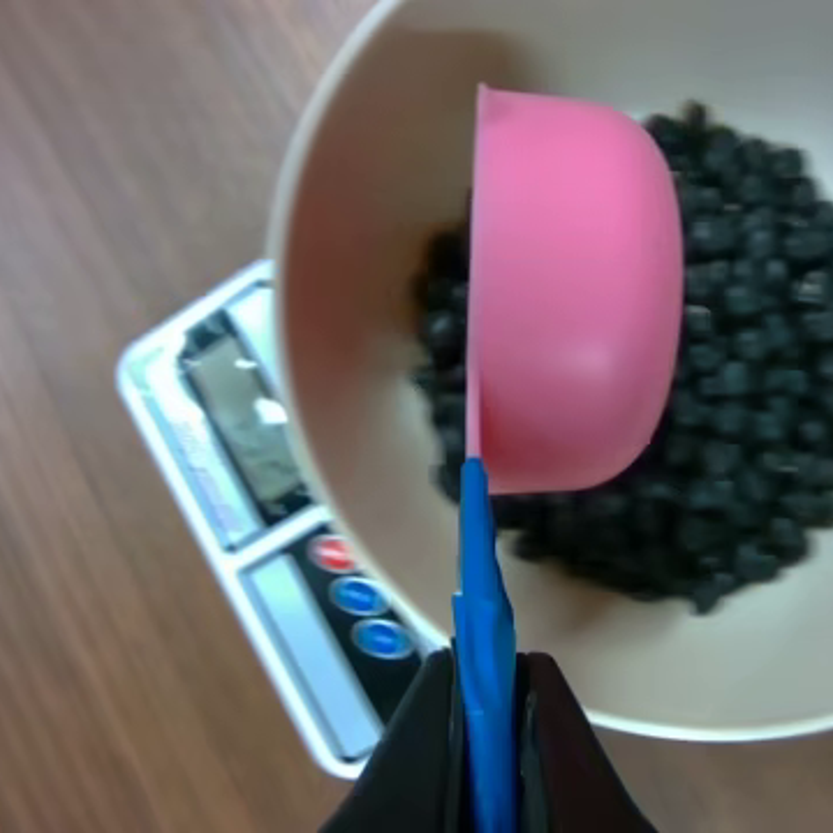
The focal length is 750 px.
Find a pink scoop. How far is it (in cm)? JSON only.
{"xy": [577, 227], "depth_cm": 12.5}
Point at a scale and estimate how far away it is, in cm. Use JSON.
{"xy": [341, 649], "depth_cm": 22.4}
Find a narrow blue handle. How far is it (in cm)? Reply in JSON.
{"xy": [480, 605], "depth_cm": 8.1}
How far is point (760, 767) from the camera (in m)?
0.23
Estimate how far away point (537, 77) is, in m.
0.18
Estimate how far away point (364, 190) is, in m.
0.17
